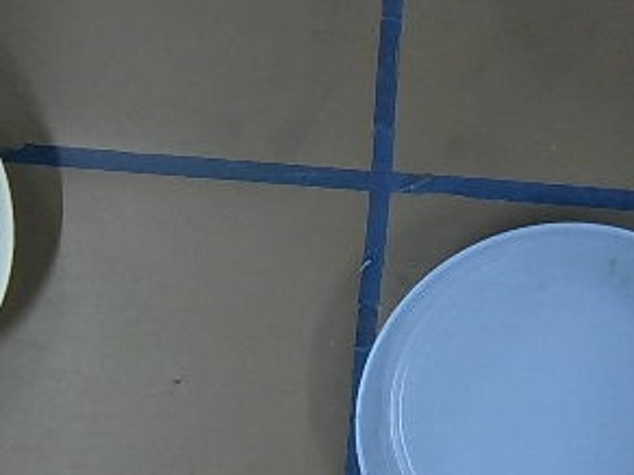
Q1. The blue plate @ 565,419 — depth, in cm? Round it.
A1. That's 50 centimeters.

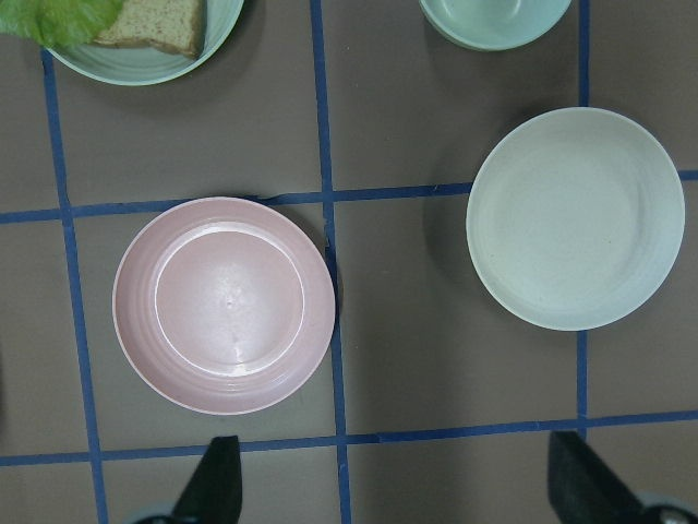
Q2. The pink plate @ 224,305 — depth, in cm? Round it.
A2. That's 49 centimeters.

